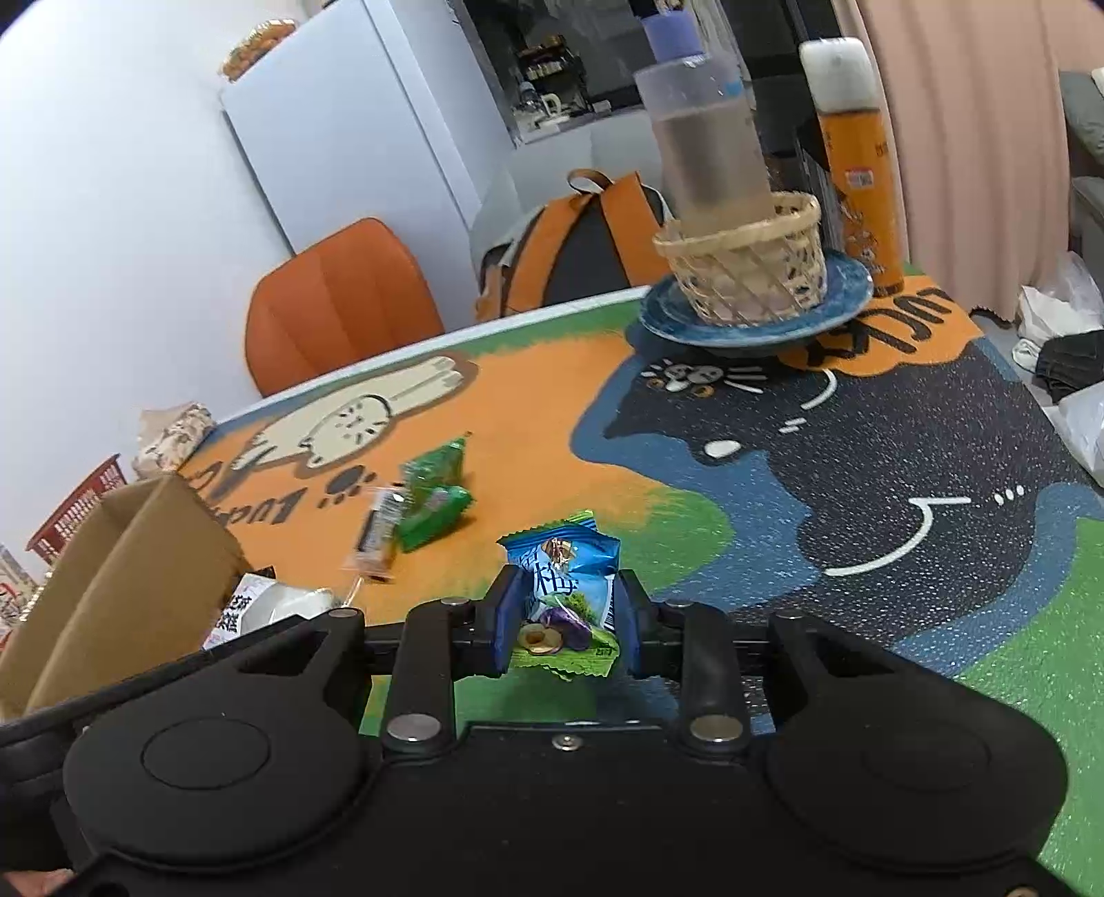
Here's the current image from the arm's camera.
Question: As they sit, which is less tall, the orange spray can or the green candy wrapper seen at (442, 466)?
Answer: the green candy wrapper

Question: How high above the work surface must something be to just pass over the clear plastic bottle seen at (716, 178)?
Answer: about 18.0 cm

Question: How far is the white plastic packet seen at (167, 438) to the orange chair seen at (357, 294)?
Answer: about 58.3 cm

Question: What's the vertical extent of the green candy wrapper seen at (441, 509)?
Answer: about 2.5 cm

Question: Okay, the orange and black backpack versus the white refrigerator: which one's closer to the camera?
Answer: the orange and black backpack

